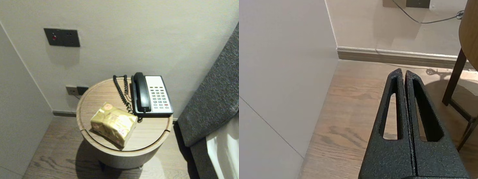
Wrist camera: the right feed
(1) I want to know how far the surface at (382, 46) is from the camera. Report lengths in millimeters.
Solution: 995 mm
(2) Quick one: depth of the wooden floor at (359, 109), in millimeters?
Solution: 965 mm
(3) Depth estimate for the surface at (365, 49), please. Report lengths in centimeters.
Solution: 104.1 cm
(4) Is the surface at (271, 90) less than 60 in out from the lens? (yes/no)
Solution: Yes
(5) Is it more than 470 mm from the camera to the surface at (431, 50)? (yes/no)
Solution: Yes
